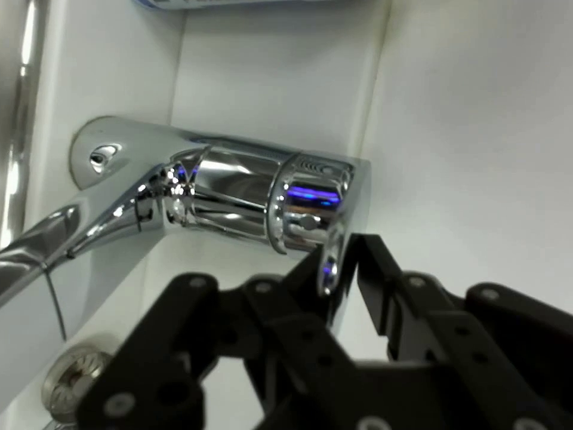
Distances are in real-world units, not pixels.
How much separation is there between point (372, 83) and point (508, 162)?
0.088 m

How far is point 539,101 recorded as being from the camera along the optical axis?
227 mm

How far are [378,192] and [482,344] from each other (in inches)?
6.86

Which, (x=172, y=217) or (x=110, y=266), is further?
(x=172, y=217)

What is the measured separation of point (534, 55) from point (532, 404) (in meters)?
0.206

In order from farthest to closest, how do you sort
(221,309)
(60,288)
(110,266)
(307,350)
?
(110,266), (60,288), (221,309), (307,350)

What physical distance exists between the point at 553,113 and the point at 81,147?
0.862 ft

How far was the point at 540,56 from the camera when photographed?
227mm

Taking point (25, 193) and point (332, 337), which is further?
point (25, 193)

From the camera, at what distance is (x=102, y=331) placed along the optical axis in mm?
309

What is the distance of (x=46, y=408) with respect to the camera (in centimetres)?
28.4

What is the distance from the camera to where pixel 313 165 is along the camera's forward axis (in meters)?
0.202

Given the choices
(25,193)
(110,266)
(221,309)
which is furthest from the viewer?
(25,193)

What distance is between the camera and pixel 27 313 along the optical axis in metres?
0.131

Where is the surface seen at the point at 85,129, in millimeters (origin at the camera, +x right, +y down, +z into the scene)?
(-127, -54, 271)

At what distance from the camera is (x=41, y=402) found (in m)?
0.282

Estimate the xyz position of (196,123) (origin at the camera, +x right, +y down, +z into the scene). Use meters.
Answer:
(-0.068, -0.068, 0.324)

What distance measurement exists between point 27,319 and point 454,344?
0.121 m

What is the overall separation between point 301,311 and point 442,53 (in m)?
0.195

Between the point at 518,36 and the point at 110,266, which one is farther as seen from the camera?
the point at 518,36

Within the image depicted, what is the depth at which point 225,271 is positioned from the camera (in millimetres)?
305

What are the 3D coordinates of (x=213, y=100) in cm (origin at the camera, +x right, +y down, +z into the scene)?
(-5.3, -8.4, 31.6)

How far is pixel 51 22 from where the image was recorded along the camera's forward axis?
0.249 meters
